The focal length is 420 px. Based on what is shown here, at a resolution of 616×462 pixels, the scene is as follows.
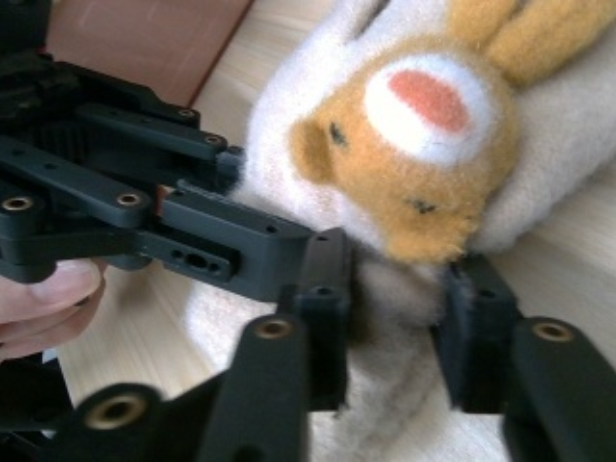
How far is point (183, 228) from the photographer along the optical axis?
0.12 metres

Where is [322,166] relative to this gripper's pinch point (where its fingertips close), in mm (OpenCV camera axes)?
(-15, -26, 3)

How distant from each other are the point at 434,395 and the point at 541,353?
44mm

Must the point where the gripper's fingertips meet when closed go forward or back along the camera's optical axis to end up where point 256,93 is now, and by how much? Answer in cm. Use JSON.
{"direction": "forward", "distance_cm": 8.8}

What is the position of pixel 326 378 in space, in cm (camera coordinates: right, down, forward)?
(0.3, 2.7, 7.6)

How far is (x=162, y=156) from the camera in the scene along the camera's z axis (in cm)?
15.3

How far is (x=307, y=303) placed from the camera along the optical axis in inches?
2.89

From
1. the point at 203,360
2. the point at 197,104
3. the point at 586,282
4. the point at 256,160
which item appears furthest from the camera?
the point at 197,104

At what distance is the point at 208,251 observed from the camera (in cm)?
11.6

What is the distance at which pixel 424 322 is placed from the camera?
3.59 inches

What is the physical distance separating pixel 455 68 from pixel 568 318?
6.5 centimetres

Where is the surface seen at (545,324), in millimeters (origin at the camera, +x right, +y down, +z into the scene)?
(39, 15, 66)

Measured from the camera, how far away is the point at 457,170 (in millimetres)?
76

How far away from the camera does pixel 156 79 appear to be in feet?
0.69

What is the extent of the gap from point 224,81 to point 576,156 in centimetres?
18.1

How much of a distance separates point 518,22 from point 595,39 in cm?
1.6

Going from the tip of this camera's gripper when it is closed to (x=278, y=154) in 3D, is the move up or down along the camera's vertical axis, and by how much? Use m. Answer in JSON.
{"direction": "up", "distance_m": 0.029}

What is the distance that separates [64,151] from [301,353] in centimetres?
12.1

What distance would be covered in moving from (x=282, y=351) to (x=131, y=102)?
5.23 inches

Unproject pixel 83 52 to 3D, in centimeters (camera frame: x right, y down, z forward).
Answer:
(-9.4, -7.5, 18.5)

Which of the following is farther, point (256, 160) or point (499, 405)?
point (256, 160)

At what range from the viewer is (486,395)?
0.240 feet

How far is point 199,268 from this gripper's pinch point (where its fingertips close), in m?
0.05

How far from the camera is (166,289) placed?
0.676 ft

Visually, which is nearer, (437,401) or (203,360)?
(437,401)

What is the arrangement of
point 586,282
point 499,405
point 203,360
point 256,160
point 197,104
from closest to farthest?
point 499,405
point 586,282
point 256,160
point 203,360
point 197,104
